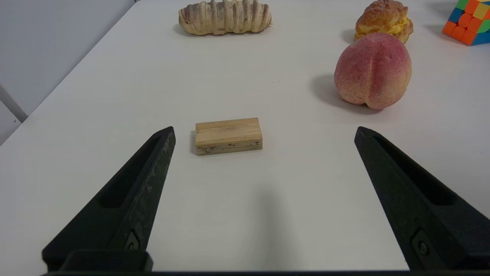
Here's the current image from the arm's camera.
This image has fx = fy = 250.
Tell me if the small flat wooden block is wider than 57 millimetres. (Y/N) N
How far away does the small flat wooden block sit from the point where this was shot? I need it in mm. A rough figure will do. Say it as you would aloud. Two hundred twenty-six millimetres
Which has more distance from the camera: the crusty cream puff or the long ridged bread roll? The long ridged bread roll
Length of the small flat wooden block? I need it in mm. A rough figure will do. Say it as you would aloud. Sixty-one millimetres
